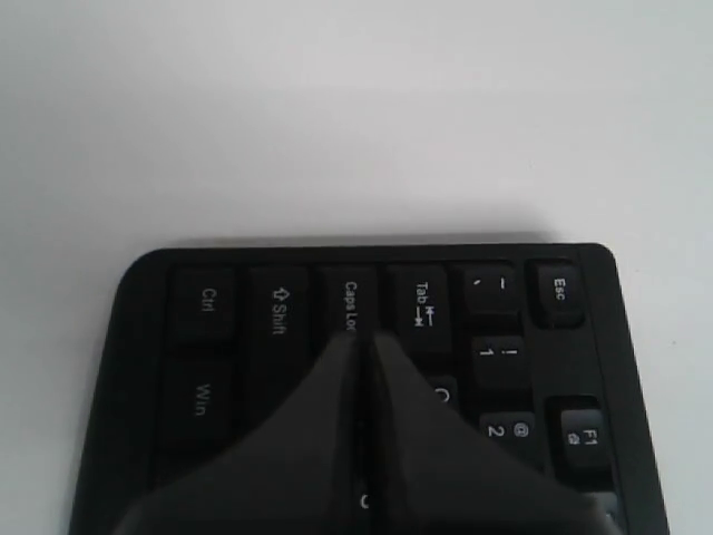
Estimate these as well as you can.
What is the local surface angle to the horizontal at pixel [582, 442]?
4 degrees.
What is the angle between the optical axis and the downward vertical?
17 degrees.
